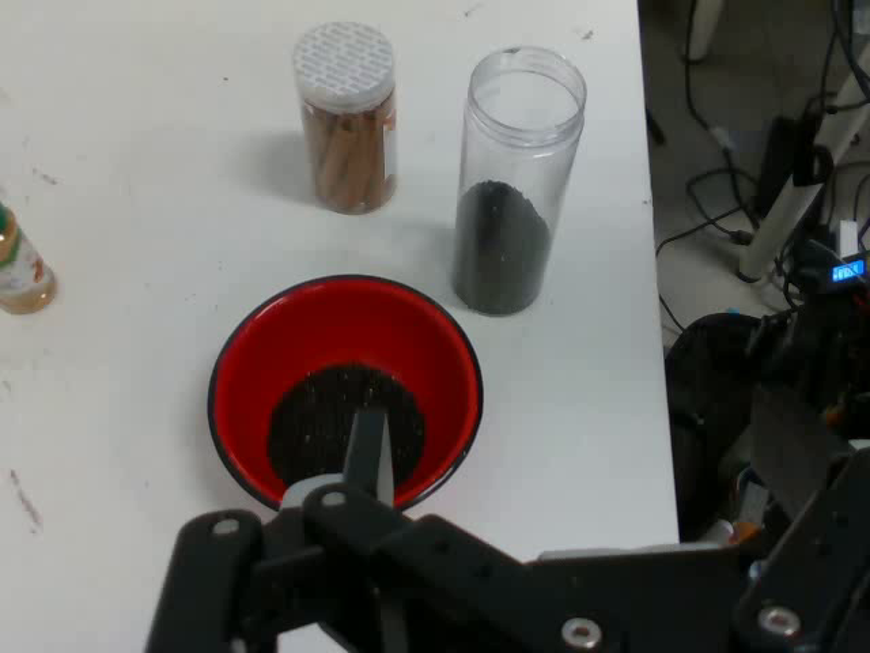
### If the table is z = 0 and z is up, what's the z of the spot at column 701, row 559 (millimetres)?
366 millimeters.

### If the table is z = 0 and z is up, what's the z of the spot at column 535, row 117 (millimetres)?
167 millimeters.

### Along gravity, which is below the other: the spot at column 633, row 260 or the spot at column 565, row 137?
The spot at column 633, row 260.

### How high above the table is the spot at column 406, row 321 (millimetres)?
42 millimeters.

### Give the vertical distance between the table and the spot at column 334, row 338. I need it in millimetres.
23 millimeters.

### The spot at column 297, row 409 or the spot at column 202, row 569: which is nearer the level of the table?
The spot at column 297, row 409.

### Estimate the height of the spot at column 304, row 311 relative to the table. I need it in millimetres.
48 millimeters.

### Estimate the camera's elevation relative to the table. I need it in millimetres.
481 millimeters.

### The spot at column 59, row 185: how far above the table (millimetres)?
0 millimeters.

